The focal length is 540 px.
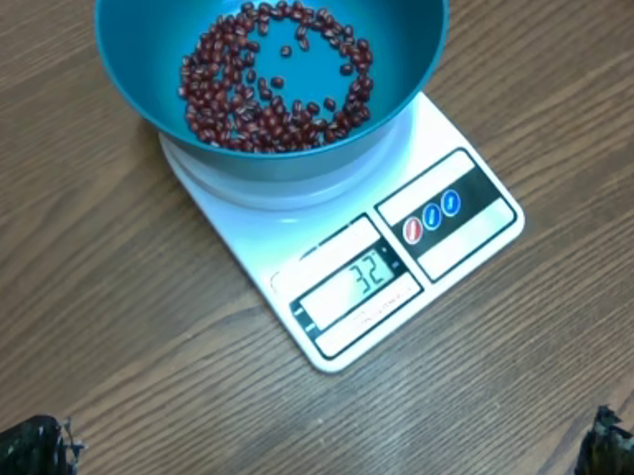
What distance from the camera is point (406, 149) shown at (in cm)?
31.9

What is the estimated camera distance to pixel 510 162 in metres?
0.34

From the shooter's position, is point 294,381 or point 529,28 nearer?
point 294,381

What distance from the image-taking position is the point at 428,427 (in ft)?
0.94

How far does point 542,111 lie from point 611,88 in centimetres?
5.3

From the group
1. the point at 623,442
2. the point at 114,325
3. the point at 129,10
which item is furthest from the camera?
the point at 114,325

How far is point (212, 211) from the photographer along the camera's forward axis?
0.31m

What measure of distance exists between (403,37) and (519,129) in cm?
10.7

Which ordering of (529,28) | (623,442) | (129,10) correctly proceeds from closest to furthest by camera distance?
(623,442), (129,10), (529,28)

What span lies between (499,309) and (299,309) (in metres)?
0.12

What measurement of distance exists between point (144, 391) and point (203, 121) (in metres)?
0.15

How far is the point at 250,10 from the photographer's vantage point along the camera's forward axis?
326 millimetres

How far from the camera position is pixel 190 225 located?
32.7cm

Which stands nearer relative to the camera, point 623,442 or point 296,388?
point 623,442

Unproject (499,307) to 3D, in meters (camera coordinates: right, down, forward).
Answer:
(0.106, 0.041, 0.308)

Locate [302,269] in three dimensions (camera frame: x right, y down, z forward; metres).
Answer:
(-0.008, 0.018, 0.296)

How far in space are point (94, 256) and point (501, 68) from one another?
0.29m

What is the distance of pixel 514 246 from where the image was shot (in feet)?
1.05

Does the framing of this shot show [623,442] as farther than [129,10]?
No

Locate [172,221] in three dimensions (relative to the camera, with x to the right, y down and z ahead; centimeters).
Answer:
(-8.7, -0.9, 32.8)

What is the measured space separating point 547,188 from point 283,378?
0.656ft

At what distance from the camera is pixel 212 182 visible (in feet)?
0.98

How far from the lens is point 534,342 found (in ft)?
0.99
